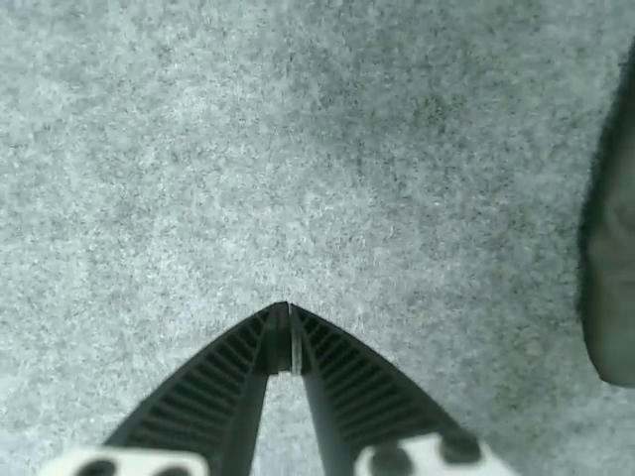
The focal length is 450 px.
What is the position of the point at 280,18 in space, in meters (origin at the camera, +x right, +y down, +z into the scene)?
(-0.013, -0.081, 0.165)

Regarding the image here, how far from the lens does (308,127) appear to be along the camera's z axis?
0.582ft

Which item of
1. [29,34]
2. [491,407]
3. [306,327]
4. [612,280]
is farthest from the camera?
[491,407]

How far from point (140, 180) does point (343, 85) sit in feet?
0.296

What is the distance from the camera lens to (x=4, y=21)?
163 millimetres

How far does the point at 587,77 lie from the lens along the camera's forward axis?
17.2 centimetres

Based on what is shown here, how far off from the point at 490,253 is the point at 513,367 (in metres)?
0.061

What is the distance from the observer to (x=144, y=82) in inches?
6.75

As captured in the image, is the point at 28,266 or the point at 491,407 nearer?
the point at 28,266

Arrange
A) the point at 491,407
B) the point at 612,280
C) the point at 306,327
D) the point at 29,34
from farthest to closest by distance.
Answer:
the point at 491,407 > the point at 612,280 > the point at 29,34 > the point at 306,327

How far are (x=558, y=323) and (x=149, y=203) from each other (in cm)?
18.9

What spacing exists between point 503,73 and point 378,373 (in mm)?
131

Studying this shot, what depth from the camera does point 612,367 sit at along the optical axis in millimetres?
208

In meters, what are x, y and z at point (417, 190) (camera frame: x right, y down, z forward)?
(0.042, -0.020, 0.185)

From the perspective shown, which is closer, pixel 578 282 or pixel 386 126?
pixel 386 126

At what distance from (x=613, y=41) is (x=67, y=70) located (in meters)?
0.205

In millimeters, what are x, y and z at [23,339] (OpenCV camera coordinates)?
(-135, 46, 207)

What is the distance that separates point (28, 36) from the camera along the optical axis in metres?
0.165

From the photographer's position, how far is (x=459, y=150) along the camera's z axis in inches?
7.10

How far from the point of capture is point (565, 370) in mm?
214

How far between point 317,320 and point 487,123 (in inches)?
4.37

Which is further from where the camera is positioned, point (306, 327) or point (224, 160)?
point (224, 160)

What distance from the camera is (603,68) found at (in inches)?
6.72
